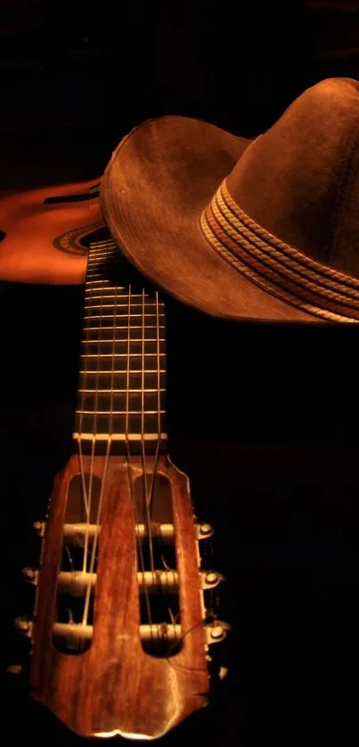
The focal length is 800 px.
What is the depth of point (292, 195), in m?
0.772
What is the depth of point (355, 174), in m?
0.744
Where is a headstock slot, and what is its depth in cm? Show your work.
Location: (157, 565)
Opposite edges: (151, 473), (162, 654)
Apparent span = sqrt((162 - 151)^2 + (654 - 473)^2) = 181 px
Actual span: about 13.0 cm
Depth = focal length * actual span / apparent span = 800 * 13.0 / 181 = 57.5 cm
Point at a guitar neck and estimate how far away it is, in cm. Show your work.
Location: (119, 360)
Opposite edges: (105, 230), (125, 452)
Apparent span = sqrt((125 - 105)^2 + (452 - 230)^2) = 223 px
Actual span: about 21.1 cm
Depth = focal length * actual span / apparent span = 800 * 21.1 / 223 = 75.7 cm
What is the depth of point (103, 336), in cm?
78.5
